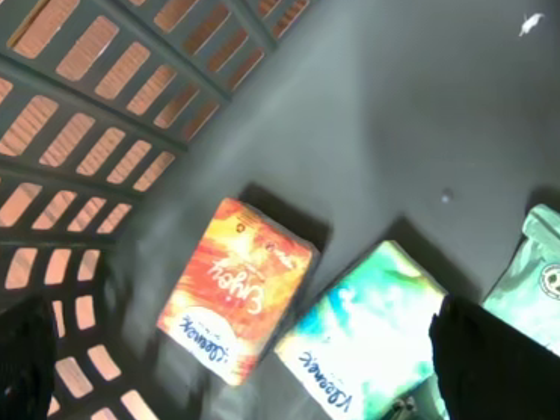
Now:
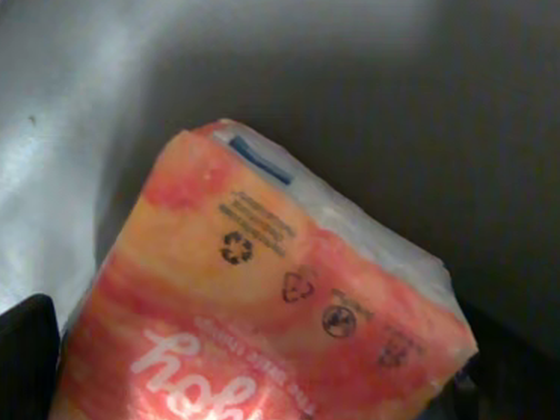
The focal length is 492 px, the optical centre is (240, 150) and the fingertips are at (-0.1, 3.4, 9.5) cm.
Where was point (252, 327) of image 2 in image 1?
[245, 253]
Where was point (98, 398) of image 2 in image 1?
[196, 286]
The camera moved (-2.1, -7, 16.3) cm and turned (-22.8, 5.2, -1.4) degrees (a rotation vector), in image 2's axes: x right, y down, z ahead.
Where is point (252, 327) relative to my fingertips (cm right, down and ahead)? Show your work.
Same point in image 1: (245, 253)
Lens distortion: small
Corrected for the turn = (245, 253) rotated by (22.8, -5.2, 1.4) degrees = (200, 54)
Shift in y = 54 - 327 = -273 px
Pixels from centre = 54 - 150 = -96 px
Depth = (focal length * move down - pixels from centre * move ahead) / shift = (492 * (-7) - (-96) * 16.3) / (-273) = (-3444 - (-1564.8)) / (-273) = -1879.2 / (-273) = 6.9 cm
Right of the camera = (x - centre x) * depth / focal length = (252 - 240) * 6.9 / 492 = 0.2 cm
Down from the camera = (y - centre y) * depth / focal length = (327 - 150) * 6.9 / 492 = 2.5 cm
From the fingertips = (right, down, depth) - fingertips = (0.2, 2.5, 6.9) - (-0.1, 3.4, 9.5) = (0.3, -0.9, -2.6) cm
Would the fingertips close on that exact spot? no
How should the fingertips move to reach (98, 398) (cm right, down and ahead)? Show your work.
Same point in image 1: (196, 286)
Lens distortion: small
Corrected for the turn = (196, 286) rotated by (22.8, -5.2, 1.4) degrees = (151, 85)
Shift in y = 85 - 398 = -313 px
Pixels from centre = 85 - 150 = -65 px
Depth = (focal length * move down - pixels from centre * move ahead) / shift = (492 * (-7) - (-65) * 16.3) / (-313) = (-3444 - (-1059.5)) / (-313) = -2384.5 / (-313) = 7.6 cm
Right of the camera = (x - centre x) * depth / focal length = (98 - 240) * 7.6 / 492 = -2.2 cm
Down from the camera = (y - centre y) * depth / focal length = (398 - 150) * 7.6 / 492 = 3.8 cm
From the fingertips = (right, down, depth) - fingertips = (-2.2, 3.8, 7.6) - (-0.1, 3.4, 9.5) = (-2.1, 0.4, -1.9) cm
Would the fingertips close on that exact spot? maybe
